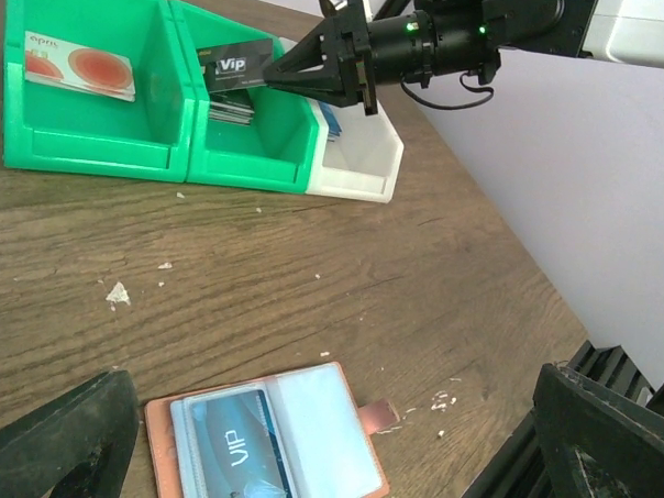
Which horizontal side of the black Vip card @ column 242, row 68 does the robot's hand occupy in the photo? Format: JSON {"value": "right"}
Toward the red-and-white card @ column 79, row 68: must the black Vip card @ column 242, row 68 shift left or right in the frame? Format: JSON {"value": "left"}
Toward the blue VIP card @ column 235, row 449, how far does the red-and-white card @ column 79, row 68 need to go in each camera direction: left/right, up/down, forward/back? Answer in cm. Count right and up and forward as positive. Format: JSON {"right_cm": 16.6, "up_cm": -28.6, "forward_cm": -11.3}
